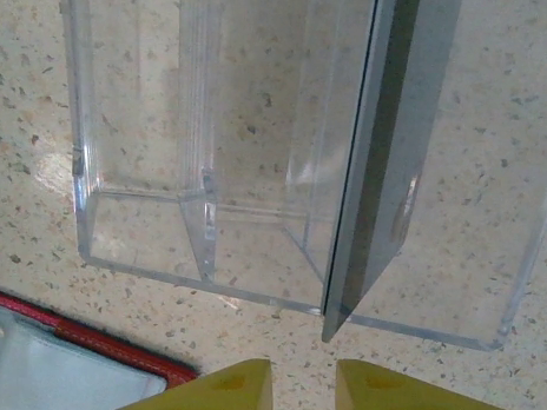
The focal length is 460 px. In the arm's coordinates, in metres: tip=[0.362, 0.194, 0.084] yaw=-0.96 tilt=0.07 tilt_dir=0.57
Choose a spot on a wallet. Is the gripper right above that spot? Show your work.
Wallet: at (13, 375)
Going straight down, the gripper lands at: (301, 229)
Gap right in the image ≈ -0.114 m
Gap up in the image ≈ -0.060 m
Image right, in the arm's axes = (cos(yaw), sin(yaw)) = (cos(-0.96), sin(-0.96)) = (0.574, -0.819)
Image up, in the arm's axes = (-sin(yaw), cos(yaw)) = (0.819, 0.574)
Move = gap right × image right + gap up × image up = -0.114 × (0.574, -0.819) + (-0.060) × (0.819, 0.574) = (-0.115, 0.059) m
New position = tip + move = (0.362, 0.194) + (-0.115, 0.059) = (0.247, 0.253) m
Distance to move = √((-0.115)² + 0.059²) = 0.129 m
Lined up (within 0.02 m)? 0.129 ≥ 0.02, so no
